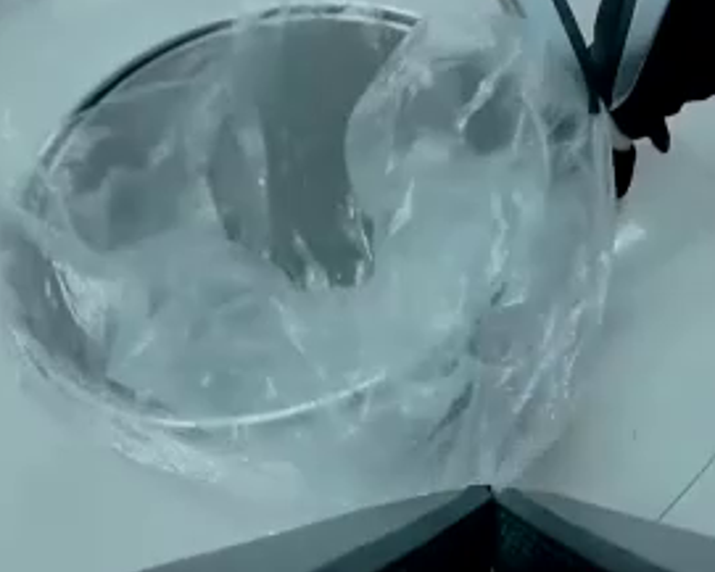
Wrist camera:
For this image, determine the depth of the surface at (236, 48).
23.6 centimetres.

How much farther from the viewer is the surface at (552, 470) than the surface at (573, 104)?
16.7 centimetres.

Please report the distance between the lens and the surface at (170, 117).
23.7 centimetres.

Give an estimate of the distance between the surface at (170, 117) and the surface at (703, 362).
59.0 centimetres.

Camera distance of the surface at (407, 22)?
22.4 centimetres.

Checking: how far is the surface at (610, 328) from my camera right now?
41.2 centimetres.

